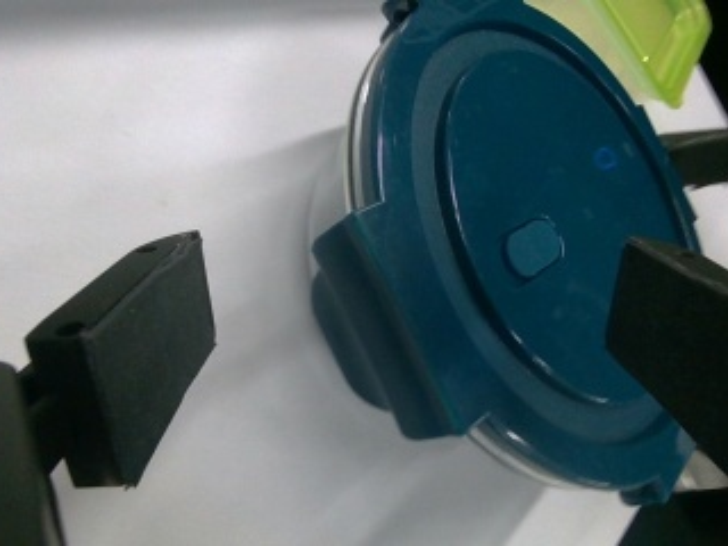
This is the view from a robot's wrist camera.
### Quick one: depth of the spot at column 574, row 344 in m? No need to be exact.
0.12

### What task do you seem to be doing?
I seem to be reaching for a round container, perhaps to grasp it or open it.

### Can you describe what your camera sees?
Two black gripper fingers are on either side of a round, clear-sided container with a dark teal clip-on lid, sitting on a white surface with part of a lime-green item behind it.

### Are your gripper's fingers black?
Yes, both of my gripper's fingers are black.

### Out of the lid near column 533, row 205 and the spot at column 28, row 392, which is closer in?
spot at column 28, row 392

